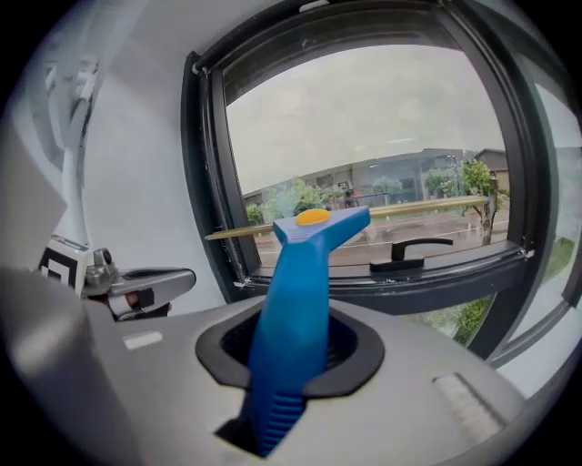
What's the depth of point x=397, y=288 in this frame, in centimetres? Somewhere near 22.5 centimetres.
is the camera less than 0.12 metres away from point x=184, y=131 No.
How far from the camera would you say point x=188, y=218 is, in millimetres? Somewhere near 300 millimetres.
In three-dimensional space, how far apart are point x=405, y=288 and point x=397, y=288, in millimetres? Looks like 16 millimetres.
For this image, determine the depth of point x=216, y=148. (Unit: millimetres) Point x=216, y=148 sits about 313 millimetres away.
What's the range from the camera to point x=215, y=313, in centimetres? The camera is 6.9 centimetres from point x=215, y=313.
